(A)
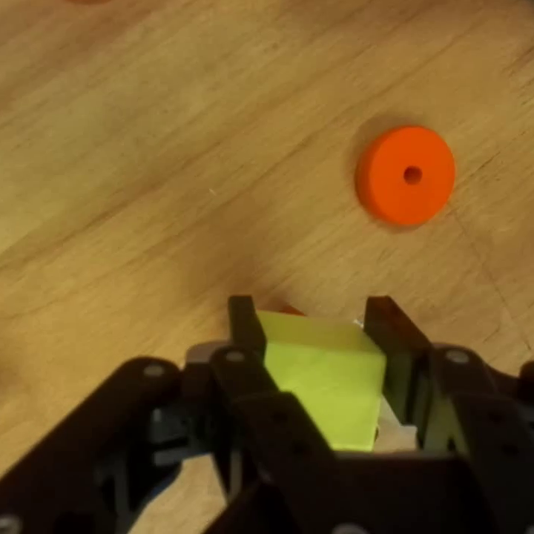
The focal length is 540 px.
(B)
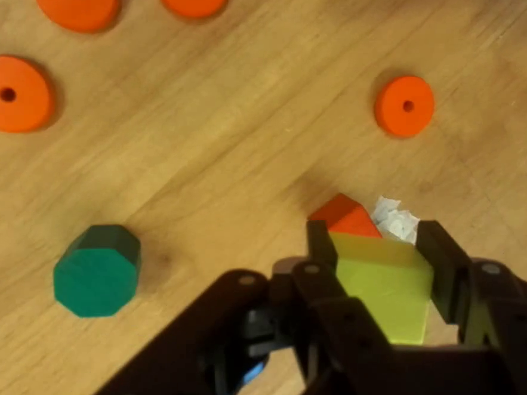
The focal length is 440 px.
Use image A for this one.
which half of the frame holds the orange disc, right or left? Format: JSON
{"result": "right"}

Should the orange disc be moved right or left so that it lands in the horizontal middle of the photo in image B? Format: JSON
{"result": "right"}

